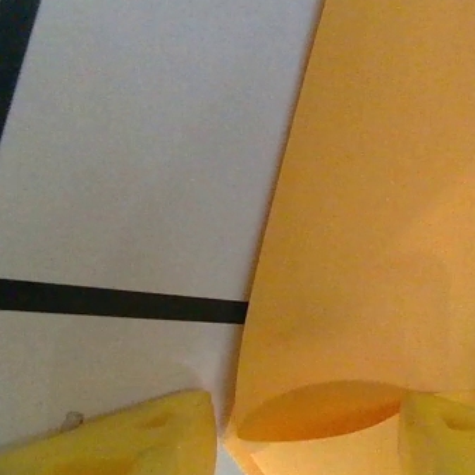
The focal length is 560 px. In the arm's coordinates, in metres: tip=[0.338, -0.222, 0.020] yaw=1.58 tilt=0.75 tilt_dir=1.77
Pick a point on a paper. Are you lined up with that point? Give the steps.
Paper: pixel (460, 64)
Spot straight below the gripper: (264, 390)
Error right in the picture ~ 0.051 m
Error up in the picture ~ 0.056 m
Picture right, in the arm's axes = (cos(yaw), sin(yaw)) = (cos(1.58), sin(1.58)) = (-0.009, 1.000)
Picture up, in the arm's axes = (-sin(yaw), cos(yaw)) = (-1.000, -0.009)
Move = error right * picture right + error up * picture up = 0.051 * (-0.009, 1.000) + 0.056 * (-1.000, -0.009) = (-0.056, 0.050) m
New position = tip + move = (0.338, -0.222) + (-0.056, 0.050) = (0.282, -0.172) m
Distance to move = sqrt((-0.056)**2 + 0.050**2) = 0.075 m
Lined up (within 0.02 m)? 0.075 >= 0.02, so no
